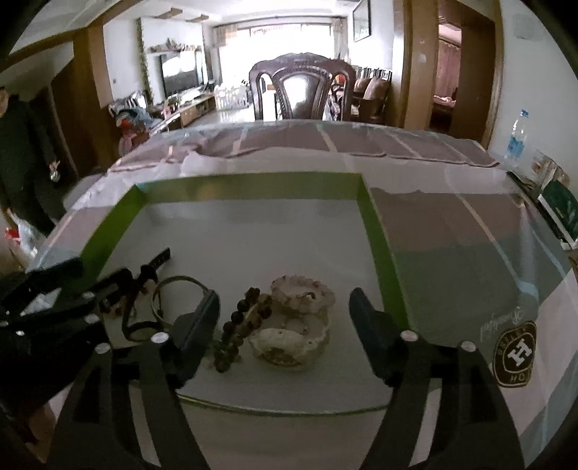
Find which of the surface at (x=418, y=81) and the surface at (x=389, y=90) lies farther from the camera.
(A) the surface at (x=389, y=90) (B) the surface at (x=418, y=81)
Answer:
A
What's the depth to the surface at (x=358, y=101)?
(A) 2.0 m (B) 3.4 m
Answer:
A
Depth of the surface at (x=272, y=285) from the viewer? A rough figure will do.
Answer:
0.2 m.
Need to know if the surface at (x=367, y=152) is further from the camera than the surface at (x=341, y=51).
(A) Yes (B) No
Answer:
B
